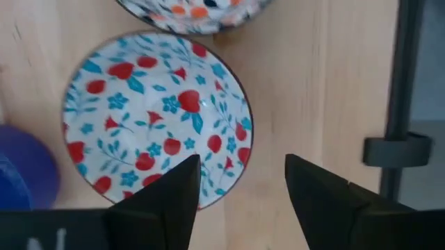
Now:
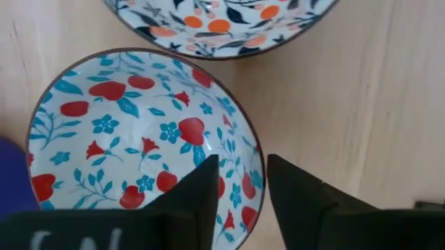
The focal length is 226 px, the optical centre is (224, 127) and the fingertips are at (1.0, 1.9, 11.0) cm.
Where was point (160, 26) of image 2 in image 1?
[156, 13]
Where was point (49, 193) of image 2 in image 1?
[81, 157]
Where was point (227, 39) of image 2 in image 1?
[206, 20]
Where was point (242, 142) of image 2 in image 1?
[232, 98]
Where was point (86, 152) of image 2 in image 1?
[105, 125]
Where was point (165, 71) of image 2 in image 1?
[169, 48]
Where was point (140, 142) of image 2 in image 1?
[146, 115]
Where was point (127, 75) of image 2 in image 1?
[136, 55]
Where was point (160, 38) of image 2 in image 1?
[160, 22]
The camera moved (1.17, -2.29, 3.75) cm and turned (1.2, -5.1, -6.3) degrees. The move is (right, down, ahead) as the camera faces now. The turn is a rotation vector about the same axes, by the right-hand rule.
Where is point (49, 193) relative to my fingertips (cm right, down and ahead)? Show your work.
Match in image 1: (81, 157)
Lens distortion: small
With the camera's turn undone = (81, 157) rotated by (-1.2, 5.1, 6.3) degrees = (105, 146)
Shift in x = 105 - 49 = 56 px
Pixels from centre = 105 - 224 = -119 px
Depth = (focal length * move right - pixels from centre * move ahead) / shift = (226 * 1.17 - (-119) * 3.75) / 56 = (264.42 - (-446.25)) / 56 = 710.67 / 56 = 12.7 cm
Right of the camera ~ -10.0 cm
Down from the camera ~ 3.8 cm
From the fingertips = (right, down, depth) - fingertips = (-10.0, 3.8, 12.7) - (1.0, 1.9, 11.0) = (-11.0, 1.9, 1.7) cm
Between the fingers? no
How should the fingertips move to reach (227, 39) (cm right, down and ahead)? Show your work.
Match in image 1: (206, 20)
Lens distortion: small, but the point shifts too little to triangulate reliably
Estimated depth ~ 11.0 cm
Right of the camera = (x - centre x) * depth / focal length = (227 - 224) * 11.0 / 226 = 0.1 cm
Down from the camera = (y - centre y) * depth / focal length = (39 - 127) * 11.0 / 226 = -4.3 cm
From the fingertips = (right, down, depth) - fingertips = (0.1, -4.3, 11.0) - (1.0, 1.9, 11.0) = (-0.9, -6.2, 0.0) cm
Between the fingers? no
